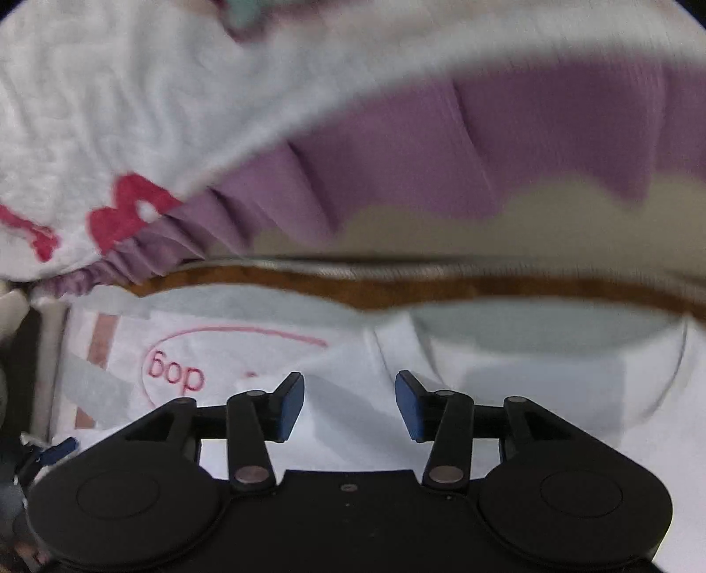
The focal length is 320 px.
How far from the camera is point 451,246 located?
16.4 centimetres

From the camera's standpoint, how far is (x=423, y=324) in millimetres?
193

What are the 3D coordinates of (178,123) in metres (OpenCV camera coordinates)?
(-0.069, -0.075, 0.108)

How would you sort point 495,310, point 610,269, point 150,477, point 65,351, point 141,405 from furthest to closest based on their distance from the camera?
point 65,351, point 141,405, point 495,310, point 610,269, point 150,477

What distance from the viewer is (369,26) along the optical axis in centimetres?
6.1

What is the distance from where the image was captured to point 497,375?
0.166m

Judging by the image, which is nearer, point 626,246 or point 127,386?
point 626,246

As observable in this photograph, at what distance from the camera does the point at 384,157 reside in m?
0.098

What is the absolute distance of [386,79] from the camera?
0.074 meters

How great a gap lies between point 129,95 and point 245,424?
0.445ft

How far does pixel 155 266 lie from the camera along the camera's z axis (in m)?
0.257

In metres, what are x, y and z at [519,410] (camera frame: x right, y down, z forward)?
(0.049, 0.030, 0.082)

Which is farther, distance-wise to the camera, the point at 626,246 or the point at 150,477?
the point at 626,246

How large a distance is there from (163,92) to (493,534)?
0.529 ft

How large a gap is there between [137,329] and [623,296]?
1.364 ft

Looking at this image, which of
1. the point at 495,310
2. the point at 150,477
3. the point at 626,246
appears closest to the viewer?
the point at 150,477

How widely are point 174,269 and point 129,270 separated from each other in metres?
0.050

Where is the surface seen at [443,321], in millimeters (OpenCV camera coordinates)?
(57, 9, 190)

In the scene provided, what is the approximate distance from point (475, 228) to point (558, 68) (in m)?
0.089

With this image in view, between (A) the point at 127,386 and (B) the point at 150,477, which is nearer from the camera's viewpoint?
(B) the point at 150,477

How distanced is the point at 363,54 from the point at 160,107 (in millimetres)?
87

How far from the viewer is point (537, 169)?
0.081 m

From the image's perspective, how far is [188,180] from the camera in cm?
14.2
